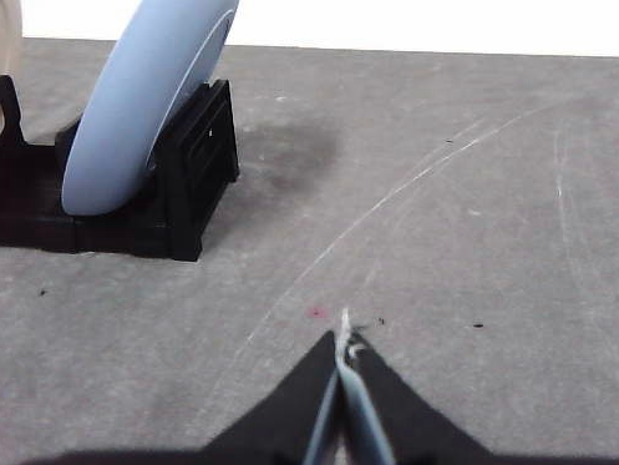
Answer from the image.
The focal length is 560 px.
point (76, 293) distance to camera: 33.4 centimetres
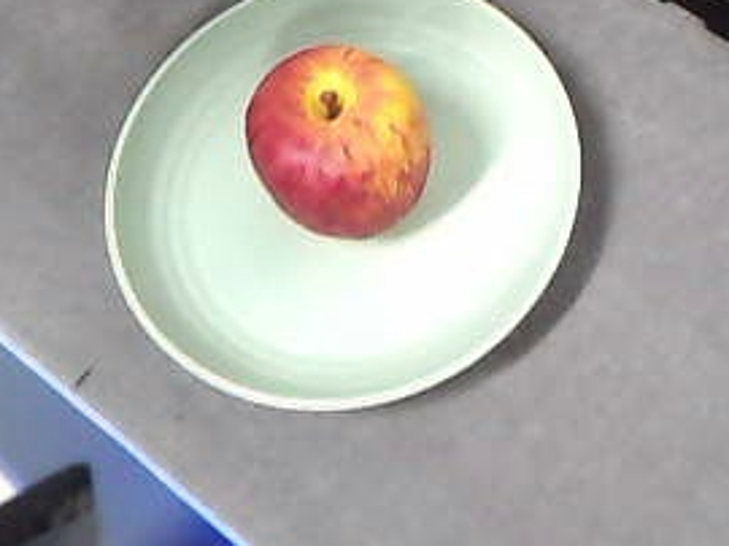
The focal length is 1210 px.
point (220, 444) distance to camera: 50.1 centimetres
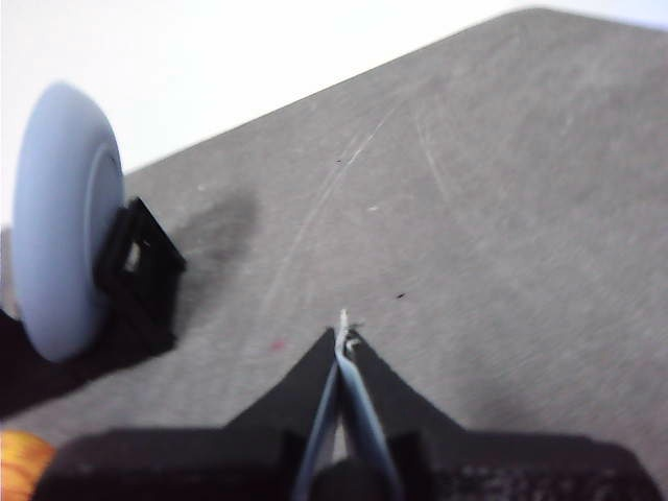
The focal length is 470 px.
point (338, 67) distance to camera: 74.4 centimetres
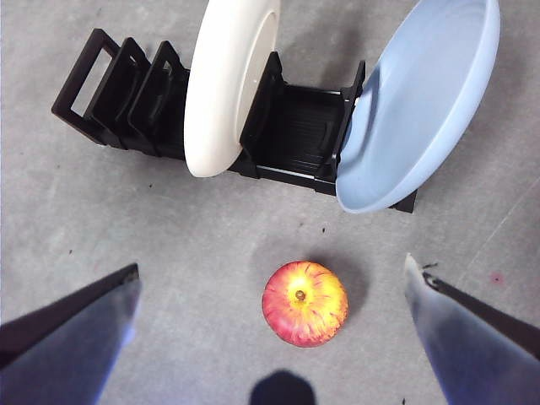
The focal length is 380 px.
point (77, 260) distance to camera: 44.7 centimetres
